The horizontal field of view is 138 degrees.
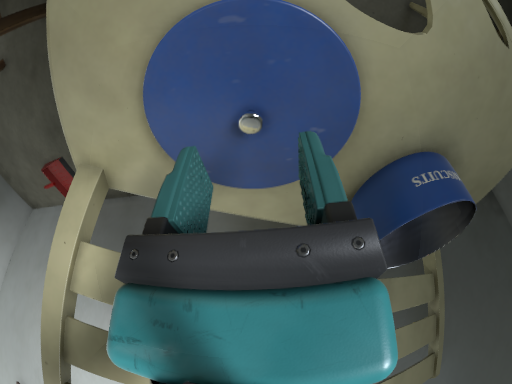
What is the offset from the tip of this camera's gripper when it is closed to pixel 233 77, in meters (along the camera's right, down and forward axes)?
(-0.014, -0.070, 0.018)

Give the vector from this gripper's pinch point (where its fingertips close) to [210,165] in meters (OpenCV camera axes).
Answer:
(-0.045, -0.010, 0.091)

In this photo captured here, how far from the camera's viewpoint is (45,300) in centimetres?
14.3

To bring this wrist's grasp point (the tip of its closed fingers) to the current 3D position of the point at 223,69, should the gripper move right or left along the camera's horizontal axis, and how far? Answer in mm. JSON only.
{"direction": "left", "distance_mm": 22}

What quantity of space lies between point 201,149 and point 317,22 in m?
0.154

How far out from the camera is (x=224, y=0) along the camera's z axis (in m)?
0.102

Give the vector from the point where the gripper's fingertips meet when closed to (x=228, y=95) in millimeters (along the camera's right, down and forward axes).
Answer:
(-19, -60, 29)

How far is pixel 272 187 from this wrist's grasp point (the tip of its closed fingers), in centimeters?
14.6

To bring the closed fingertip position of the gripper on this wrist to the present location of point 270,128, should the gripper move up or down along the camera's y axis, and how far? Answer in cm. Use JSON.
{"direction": "up", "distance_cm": 3.9}

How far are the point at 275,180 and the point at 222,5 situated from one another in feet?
0.598

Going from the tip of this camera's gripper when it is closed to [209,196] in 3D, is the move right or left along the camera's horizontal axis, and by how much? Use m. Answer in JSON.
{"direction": "left", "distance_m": 0.027}

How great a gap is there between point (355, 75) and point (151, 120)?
7.26 inches

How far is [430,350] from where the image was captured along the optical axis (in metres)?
0.281

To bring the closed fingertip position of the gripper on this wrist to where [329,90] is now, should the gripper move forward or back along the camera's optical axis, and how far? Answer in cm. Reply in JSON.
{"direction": "forward", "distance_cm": 2.5}

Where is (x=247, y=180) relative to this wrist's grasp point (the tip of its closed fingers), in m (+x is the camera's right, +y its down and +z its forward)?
(-0.006, 0.006, 0.109)

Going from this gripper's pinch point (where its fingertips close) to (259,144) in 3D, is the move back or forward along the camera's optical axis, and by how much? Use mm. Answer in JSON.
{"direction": "forward", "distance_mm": 69}

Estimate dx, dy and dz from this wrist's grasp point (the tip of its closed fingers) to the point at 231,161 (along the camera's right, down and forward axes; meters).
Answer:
(-0.022, -0.013, 0.086)

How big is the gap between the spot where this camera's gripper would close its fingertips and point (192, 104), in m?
0.083

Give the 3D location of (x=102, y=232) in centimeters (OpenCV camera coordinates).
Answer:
(-75.4, 19.9, 84.3)

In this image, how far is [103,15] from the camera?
0.335ft
